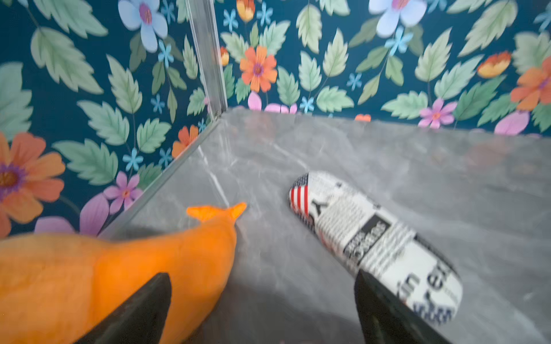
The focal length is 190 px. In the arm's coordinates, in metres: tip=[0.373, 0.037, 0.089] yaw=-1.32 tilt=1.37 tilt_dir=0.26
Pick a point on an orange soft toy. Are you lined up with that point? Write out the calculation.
Orange soft toy: pixel (119, 268)
Where the gripper would land if it went straight down: (270, 335)
Offset right in the picture ≈ -0.092 m
Offset up in the picture ≈ 0.015 m
Picture right, in the arm's axes = (cos(yaw), sin(yaw)) = (cos(-1.32), sin(-1.32)) = (0.248, -0.969)
Picture up, in the arm's axes = (-sin(yaw), cos(yaw)) = (0.969, 0.248)
Move = offset right × picture right + offset up × picture up = -0.092 × (0.248, -0.969) + 0.015 × (0.969, 0.248) = (-0.008, 0.093) m
Goal = tip + move = (0.373, 0.037) + (-0.008, 0.093) = (0.365, 0.130) m
Distance to move = √((-0.008)² + 0.093²) = 0.093 m
Lined up (within 0.02 m)? 0.093 ≥ 0.02, so no
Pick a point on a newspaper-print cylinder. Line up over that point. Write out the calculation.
Newspaper-print cylinder: pixel (372, 241)
Where the gripper would land if it went straight down: (270, 335)
Offset right in the picture ≈ 0.089 m
Offset up in the picture ≈ 0.053 m
Picture right, in the arm's axes = (cos(yaw), sin(yaw)) = (cos(-1.32), sin(-1.32)) = (0.248, -0.969)
Picture up, in the arm's axes = (-sin(yaw), cos(yaw)) = (0.969, 0.248)
Move = offset right × picture right + offset up × picture up = 0.089 × (0.248, -0.969) + 0.053 × (0.969, 0.248) = (0.073, -0.073) m
Goal = tip + move = (0.373, 0.037) + (0.073, -0.073) = (0.446, -0.036) m
Distance to move = √(0.073² + (-0.073)²) = 0.103 m
Lined up to begin with (within 0.02 m)? 0.103 ≥ 0.02, so no
